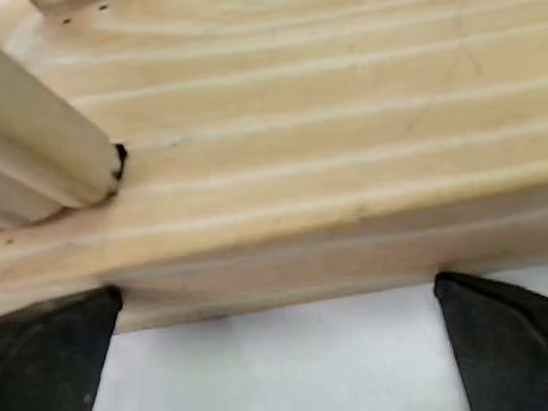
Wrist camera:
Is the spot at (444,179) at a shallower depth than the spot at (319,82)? yes
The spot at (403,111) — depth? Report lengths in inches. 3.7
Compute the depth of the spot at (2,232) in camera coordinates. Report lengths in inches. 3.7
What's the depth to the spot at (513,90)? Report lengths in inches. 3.6
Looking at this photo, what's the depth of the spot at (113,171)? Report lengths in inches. 3.7
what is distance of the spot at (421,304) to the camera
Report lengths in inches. 3.9
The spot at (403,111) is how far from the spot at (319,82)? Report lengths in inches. 0.8
